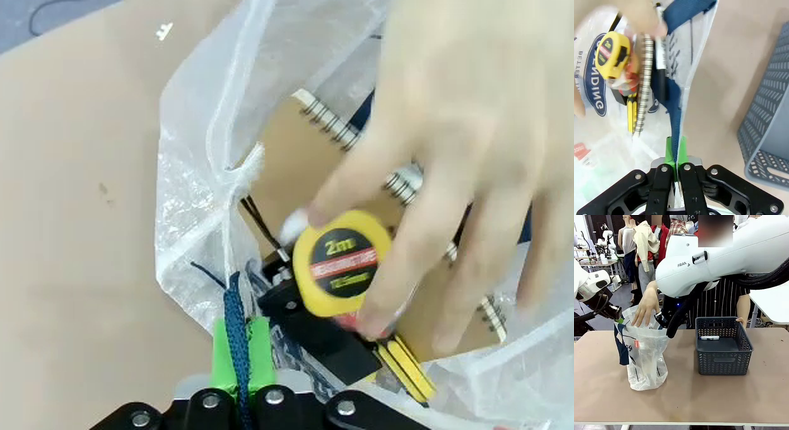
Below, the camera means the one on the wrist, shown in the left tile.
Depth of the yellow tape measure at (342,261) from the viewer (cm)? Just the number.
21.9

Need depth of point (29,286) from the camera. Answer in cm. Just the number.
33.7

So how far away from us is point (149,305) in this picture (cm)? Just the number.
35.4

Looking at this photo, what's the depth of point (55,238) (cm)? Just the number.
34.7

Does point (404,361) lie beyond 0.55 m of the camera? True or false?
false

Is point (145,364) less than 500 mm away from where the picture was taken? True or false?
true

